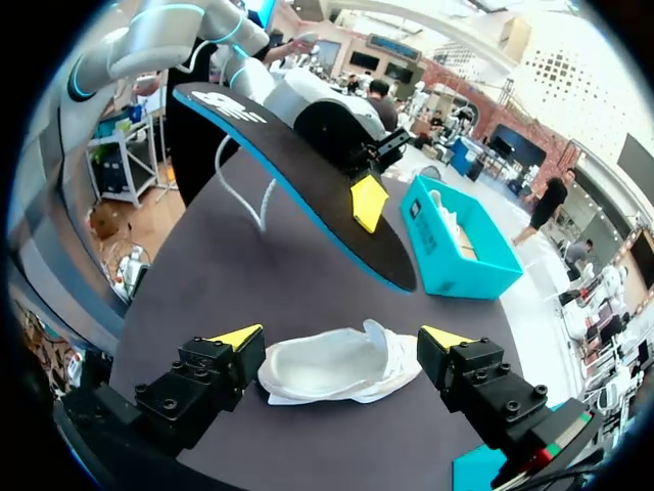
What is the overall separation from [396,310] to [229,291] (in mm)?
345

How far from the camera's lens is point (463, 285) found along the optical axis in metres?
0.475

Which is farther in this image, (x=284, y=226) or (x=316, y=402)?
(x=284, y=226)

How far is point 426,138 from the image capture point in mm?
4597

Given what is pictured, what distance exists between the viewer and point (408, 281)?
0.166 metres

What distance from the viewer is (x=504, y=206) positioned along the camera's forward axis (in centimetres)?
407.3

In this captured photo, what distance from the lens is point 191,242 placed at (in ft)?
1.320

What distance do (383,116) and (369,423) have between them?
185.0cm

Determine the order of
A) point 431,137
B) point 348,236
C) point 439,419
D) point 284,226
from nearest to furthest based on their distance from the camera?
point 348,236 < point 439,419 < point 284,226 < point 431,137

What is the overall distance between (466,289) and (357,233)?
1.608 ft

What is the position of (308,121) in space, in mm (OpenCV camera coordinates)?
(-35, -134, 192)

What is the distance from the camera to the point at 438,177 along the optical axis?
1.539 metres

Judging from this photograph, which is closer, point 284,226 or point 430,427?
point 430,427

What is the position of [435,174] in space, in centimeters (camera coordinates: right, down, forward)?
(74.0, -60.8, 151.3)

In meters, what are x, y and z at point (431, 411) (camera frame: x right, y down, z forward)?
(0.169, 0.303, 0.297)

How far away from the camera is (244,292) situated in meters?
0.373

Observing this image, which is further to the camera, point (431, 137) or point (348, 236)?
point (431, 137)

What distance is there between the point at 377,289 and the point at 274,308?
224mm

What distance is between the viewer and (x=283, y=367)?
0.869ft

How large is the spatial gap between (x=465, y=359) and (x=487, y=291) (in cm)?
58.4

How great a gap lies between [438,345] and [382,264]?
69 mm

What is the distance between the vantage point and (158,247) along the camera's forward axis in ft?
3.656

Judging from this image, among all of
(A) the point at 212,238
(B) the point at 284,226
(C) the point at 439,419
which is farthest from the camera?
(B) the point at 284,226
